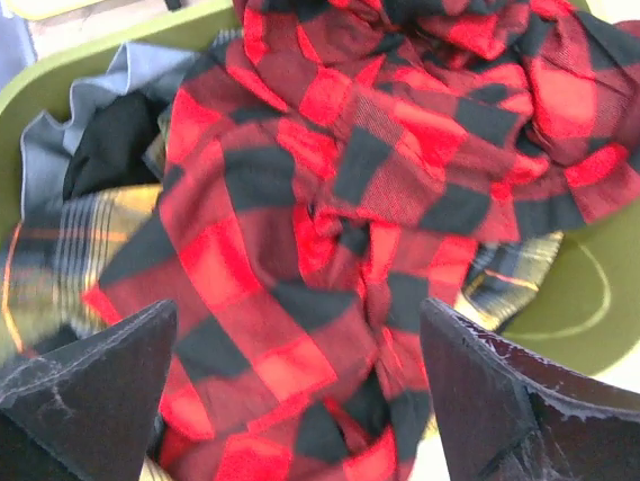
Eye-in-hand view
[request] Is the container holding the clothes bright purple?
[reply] No, the container is green, not purple.
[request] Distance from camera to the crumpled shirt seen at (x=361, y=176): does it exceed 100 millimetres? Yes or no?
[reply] Yes
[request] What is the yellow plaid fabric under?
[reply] The yellow plaid fabric is partly under the red and black checked cloth.
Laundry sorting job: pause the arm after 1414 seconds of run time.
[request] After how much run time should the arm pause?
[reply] 1414 seconds.
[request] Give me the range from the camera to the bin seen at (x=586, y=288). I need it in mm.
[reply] 306
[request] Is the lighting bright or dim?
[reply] Bright.
